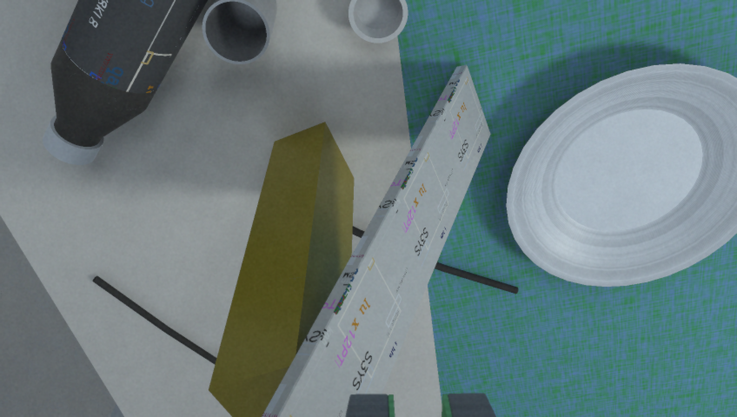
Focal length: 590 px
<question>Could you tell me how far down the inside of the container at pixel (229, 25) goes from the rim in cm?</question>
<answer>4.2</answer>
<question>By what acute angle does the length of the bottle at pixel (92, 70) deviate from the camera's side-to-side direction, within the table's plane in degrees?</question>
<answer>54</answer>
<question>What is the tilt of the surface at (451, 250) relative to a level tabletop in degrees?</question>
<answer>0</answer>
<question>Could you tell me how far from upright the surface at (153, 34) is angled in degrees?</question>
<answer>59</answer>
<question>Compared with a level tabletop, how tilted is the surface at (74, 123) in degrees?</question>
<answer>23</answer>
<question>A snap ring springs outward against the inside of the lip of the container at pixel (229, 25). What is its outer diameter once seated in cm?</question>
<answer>3.0</answer>
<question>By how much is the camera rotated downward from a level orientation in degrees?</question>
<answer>55</answer>
